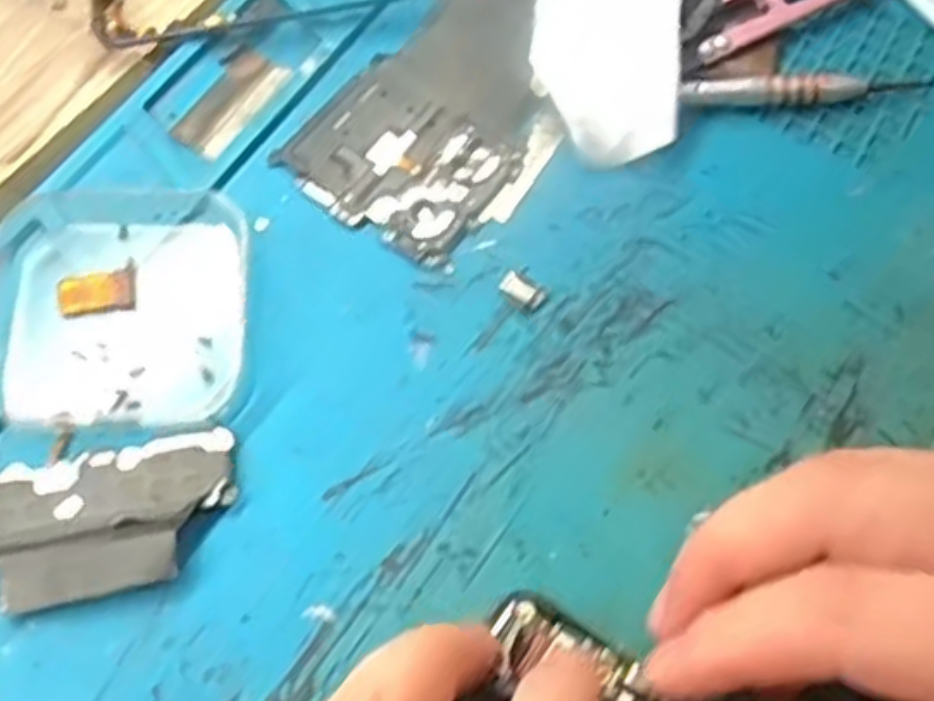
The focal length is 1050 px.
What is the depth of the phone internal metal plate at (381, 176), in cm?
30.3
